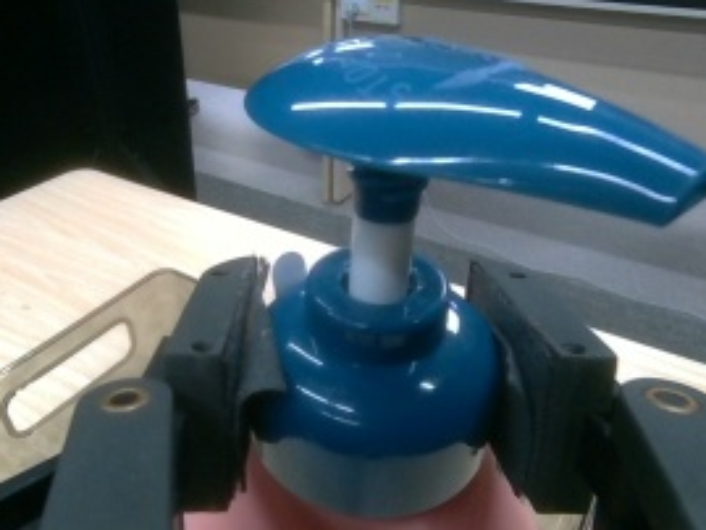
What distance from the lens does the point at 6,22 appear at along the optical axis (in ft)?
3.770

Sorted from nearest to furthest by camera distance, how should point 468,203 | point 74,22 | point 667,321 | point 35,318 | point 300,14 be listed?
point 35,318, point 74,22, point 667,321, point 300,14, point 468,203

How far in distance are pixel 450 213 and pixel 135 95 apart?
1.082m

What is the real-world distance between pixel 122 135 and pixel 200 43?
0.606m

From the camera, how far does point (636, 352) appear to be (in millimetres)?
417

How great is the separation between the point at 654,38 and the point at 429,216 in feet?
2.737

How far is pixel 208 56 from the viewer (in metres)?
1.926

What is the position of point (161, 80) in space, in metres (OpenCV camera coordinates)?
(-0.476, -0.460, 1.378)

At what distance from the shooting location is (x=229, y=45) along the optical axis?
1859 millimetres

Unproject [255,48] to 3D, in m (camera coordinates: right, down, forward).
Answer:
(-0.315, -0.699, 1.814)

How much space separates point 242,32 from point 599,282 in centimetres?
133.2

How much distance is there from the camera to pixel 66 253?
1.634ft

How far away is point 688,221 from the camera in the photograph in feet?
6.519

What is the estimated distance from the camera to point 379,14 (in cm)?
156.2

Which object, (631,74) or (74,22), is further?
(631,74)

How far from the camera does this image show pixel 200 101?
2.900 meters

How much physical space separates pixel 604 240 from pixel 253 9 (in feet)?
4.343

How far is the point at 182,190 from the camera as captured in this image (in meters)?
1.554

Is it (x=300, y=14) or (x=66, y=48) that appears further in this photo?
(x=300, y=14)

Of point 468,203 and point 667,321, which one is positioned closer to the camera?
point 667,321

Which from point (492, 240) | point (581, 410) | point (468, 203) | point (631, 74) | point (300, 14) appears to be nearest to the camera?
point (581, 410)

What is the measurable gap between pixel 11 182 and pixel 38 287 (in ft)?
3.266

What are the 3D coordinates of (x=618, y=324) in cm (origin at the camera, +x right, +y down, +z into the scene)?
(68.8, 15.4, 154.2)
